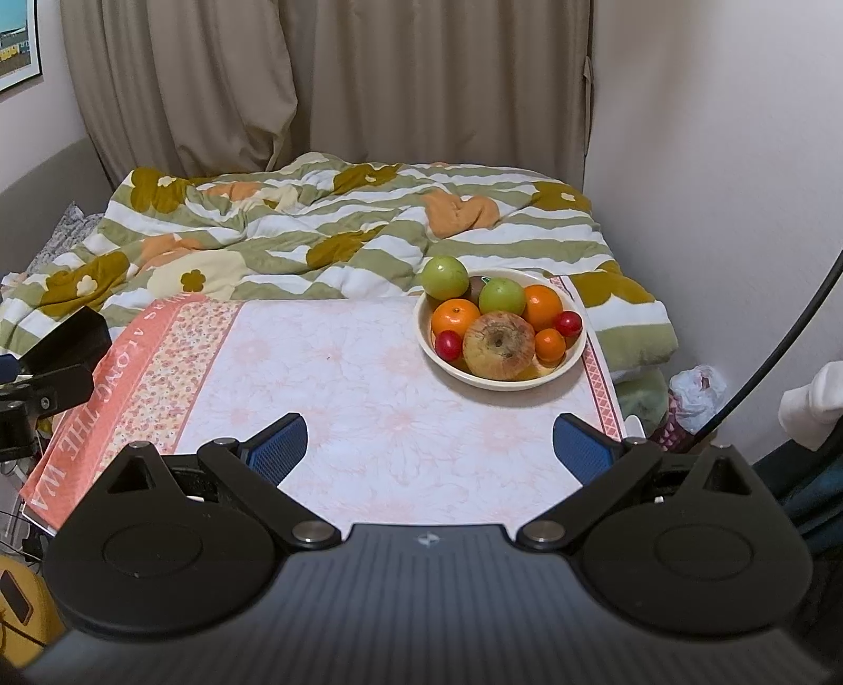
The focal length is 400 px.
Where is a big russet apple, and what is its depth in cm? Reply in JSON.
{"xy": [498, 345], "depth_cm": 37.7}
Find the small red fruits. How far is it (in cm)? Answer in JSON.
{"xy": [448, 344], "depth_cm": 40.4}
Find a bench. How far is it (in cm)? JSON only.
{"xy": [337, 401], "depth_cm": 40.6}
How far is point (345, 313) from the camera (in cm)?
50.9
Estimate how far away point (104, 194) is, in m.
1.28
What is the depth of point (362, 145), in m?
1.49
